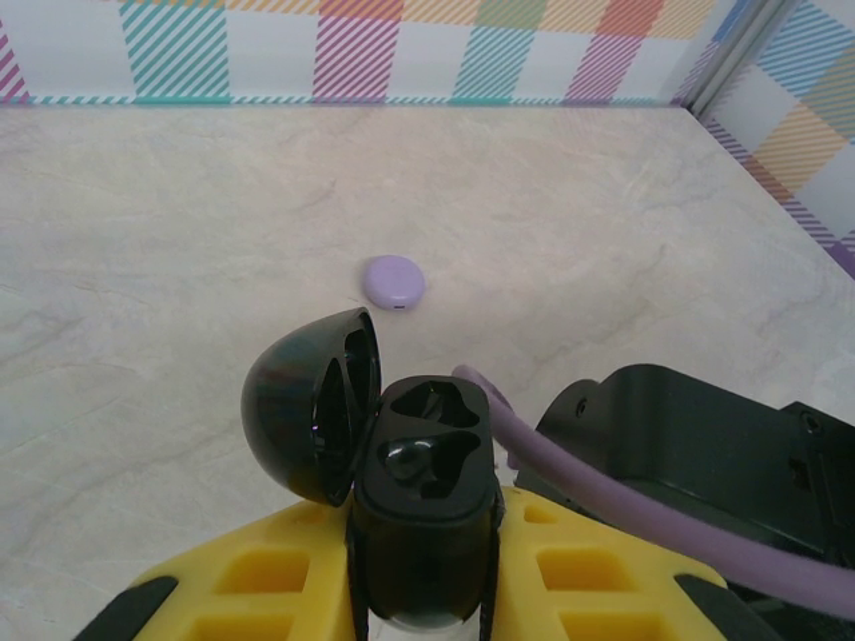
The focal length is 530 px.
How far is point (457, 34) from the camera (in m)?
0.584
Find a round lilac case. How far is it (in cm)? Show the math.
Position in the image: (393, 281)
Edge pixels: (364, 282), (424, 282)
Size in pixels = 424 - 364 = 60 px
True size ~ 4.8 cm
Depth = focal length * true size / size in pixels = 530 * 4.8 / 60 = 42.4 cm
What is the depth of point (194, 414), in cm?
33.2
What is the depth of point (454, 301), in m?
0.441
